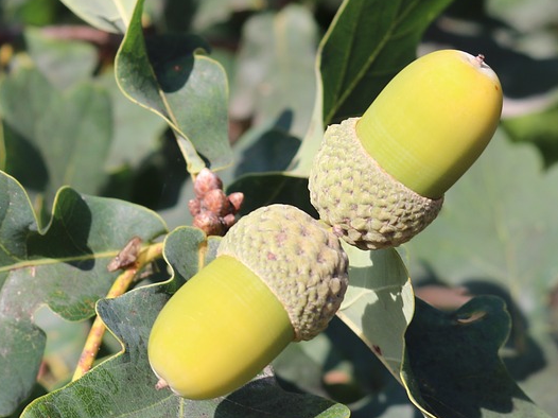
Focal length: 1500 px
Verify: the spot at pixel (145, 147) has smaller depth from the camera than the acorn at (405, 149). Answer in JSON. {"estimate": false}
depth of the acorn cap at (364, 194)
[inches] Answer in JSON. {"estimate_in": 7.2}
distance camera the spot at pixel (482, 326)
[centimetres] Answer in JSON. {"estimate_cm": 20.4}
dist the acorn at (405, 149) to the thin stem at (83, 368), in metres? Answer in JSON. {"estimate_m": 0.053}
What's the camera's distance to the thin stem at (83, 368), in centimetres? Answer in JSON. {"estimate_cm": 20.2}
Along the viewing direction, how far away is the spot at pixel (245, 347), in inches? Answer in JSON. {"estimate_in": 7.0}
